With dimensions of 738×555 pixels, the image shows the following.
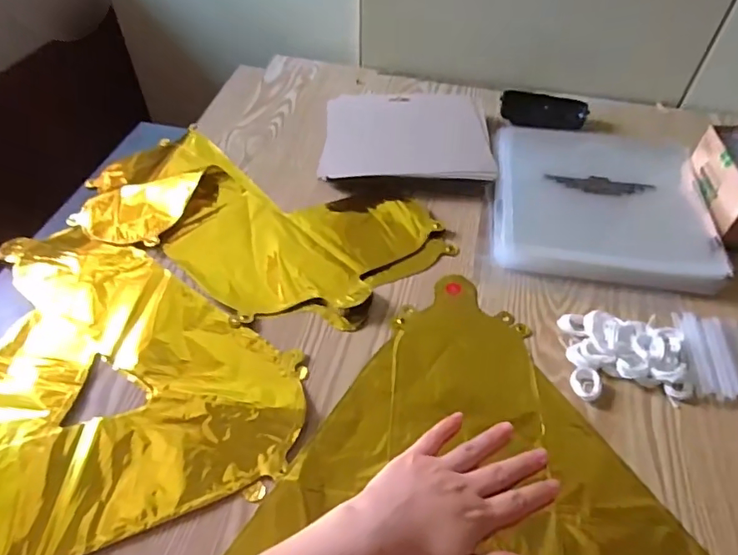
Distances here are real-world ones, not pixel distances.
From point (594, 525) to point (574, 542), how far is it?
0.021 metres

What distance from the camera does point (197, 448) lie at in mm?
391

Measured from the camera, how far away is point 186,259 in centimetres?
53.6

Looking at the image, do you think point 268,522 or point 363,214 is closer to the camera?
point 268,522

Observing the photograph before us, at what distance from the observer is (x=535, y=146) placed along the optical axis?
2.068 ft

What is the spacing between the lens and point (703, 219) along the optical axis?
0.558 metres

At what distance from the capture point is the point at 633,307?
51.0cm

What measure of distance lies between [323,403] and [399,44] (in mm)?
588

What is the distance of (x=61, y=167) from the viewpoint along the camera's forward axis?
44.96 inches

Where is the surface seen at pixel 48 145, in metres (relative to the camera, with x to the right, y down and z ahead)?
(-0.712, -0.292, 1.103)

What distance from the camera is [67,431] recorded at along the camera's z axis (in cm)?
39.4

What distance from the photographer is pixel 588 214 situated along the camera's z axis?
57.3 centimetres

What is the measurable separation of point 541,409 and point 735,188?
0.317 m

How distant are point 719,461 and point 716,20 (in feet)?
1.876

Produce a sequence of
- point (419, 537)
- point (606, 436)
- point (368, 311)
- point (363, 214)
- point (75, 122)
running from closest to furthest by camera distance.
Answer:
1. point (419, 537)
2. point (606, 436)
3. point (368, 311)
4. point (363, 214)
5. point (75, 122)

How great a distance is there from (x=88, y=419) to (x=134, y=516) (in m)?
0.100

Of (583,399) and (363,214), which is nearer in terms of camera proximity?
(583,399)

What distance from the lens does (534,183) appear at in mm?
595

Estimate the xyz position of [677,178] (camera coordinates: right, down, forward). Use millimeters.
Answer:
(346, -110, 603)

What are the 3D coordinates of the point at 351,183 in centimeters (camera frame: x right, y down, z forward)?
(-2.3, -11.4, 62.4)

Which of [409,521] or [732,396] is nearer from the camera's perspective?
[409,521]

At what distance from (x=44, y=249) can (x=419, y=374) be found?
434 millimetres

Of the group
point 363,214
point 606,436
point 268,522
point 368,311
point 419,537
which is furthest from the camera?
point 363,214
